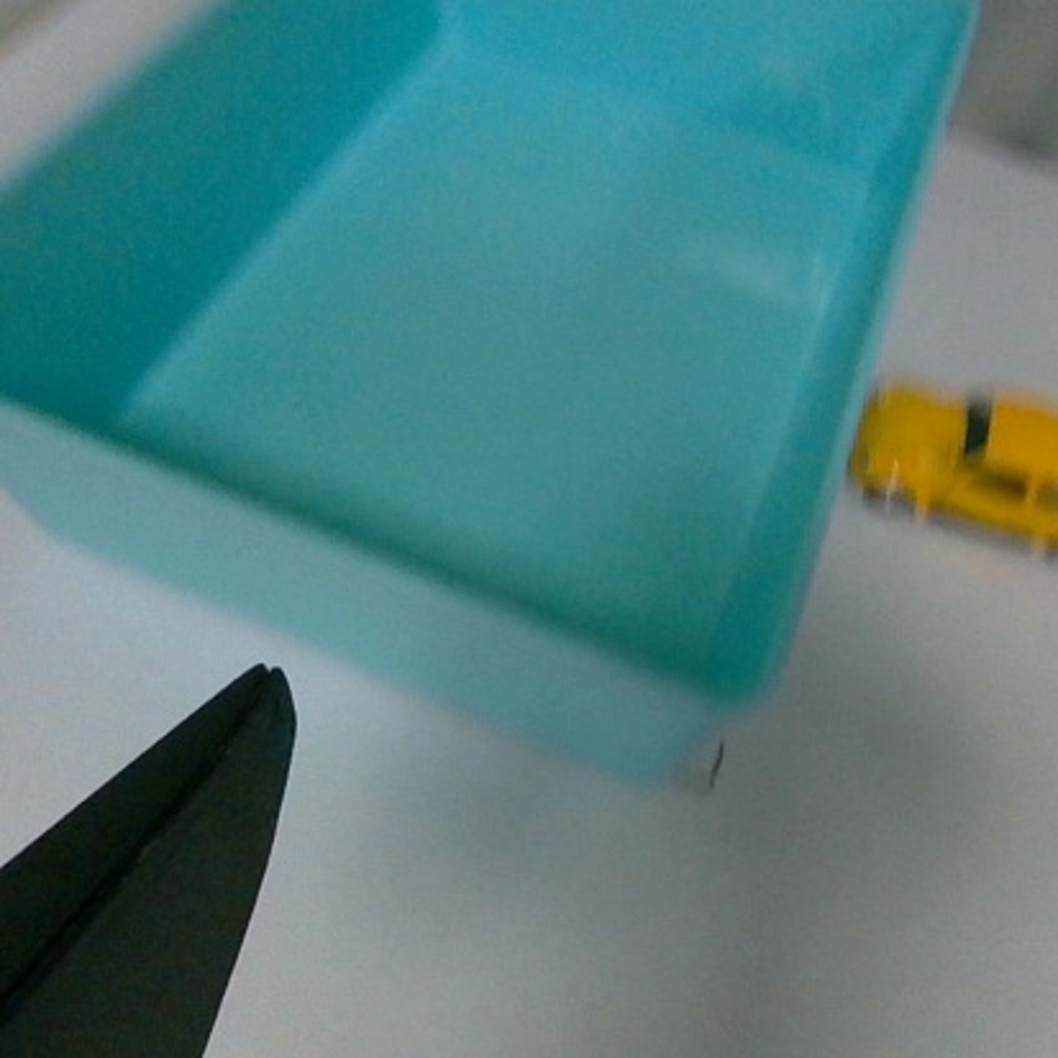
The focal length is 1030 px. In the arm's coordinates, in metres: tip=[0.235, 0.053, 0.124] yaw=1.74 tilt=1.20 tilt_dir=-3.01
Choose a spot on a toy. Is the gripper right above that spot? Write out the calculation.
Toy: at (995, 470)
Going straight down, the gripper lands at: (519, 1044)
Offset right in the picture: about 0.152 m
Offset up in the picture: about 0.173 m
Picture right, in the arm's axes = (cos(yaw), sin(yaw)) = (cos(1.74), sin(1.74)) = (-0.168, 0.986)
Picture up, in the arm's axes = (-sin(yaw), cos(yaw)) = (-0.986, -0.168)
Move = offset right * picture right + offset up * picture up = 0.152 * (-0.168, 0.986) + 0.173 * (-0.986, -0.168) = (-0.196, 0.121) m
Goal = tip + move = (0.235, 0.053) + (-0.196, 0.121) = (0.039, 0.174) m
Length of the move = sqrt((-0.196)^2 + 0.121^2) = 0.230 m
Lined up (within 0.02 m)? 0.230 >= 0.02, so no
